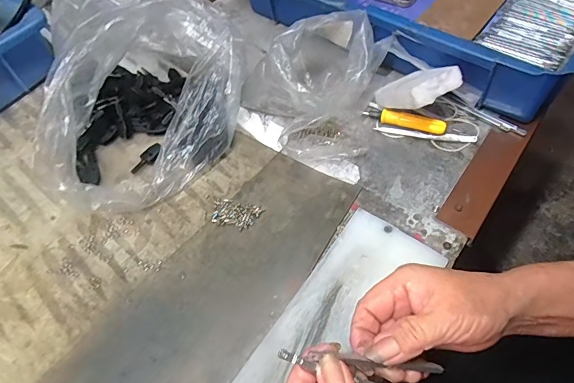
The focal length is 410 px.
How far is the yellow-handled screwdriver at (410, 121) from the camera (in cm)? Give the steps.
Opposite edges: (364, 112), (447, 128)
Physical span parallel to the image plane ~ 9.3 cm
Span in the image = sqrt((447 - 364)**2 + (128 - 112)**2) = 85 px
Depth = focal length * physical span / span in the image = 410 * 9.3 / 85 = 44.9 cm
